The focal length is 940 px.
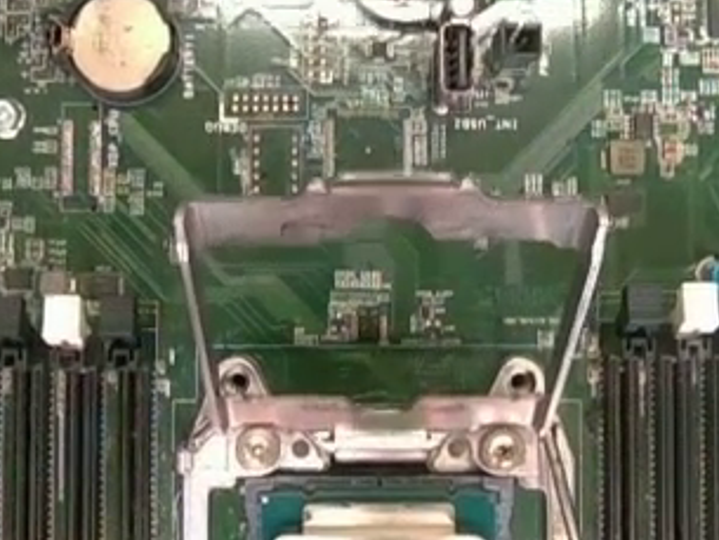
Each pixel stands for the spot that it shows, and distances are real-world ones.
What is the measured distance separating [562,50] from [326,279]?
66mm

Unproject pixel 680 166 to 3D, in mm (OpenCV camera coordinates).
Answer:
(64, -21, 187)

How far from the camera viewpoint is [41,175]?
18.4 centimetres

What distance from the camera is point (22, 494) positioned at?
0.179 m

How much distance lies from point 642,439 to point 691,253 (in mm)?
38

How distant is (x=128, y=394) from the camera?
0.591 feet

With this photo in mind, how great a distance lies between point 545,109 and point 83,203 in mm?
94

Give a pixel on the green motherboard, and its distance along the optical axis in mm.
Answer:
(309, 147), 185 mm

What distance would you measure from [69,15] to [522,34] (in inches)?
3.44

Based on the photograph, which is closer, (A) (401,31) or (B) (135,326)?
(B) (135,326)

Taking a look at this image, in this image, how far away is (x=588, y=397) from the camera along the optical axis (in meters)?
0.183

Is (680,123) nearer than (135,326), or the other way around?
(135,326)

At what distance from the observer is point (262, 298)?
184 mm

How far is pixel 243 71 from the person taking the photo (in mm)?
186

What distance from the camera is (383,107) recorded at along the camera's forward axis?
186 mm

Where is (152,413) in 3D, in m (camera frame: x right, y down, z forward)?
(-0.040, 0.028, 0.181)

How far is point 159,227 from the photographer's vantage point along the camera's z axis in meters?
0.184

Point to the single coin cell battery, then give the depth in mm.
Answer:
(116, 43), 179 mm
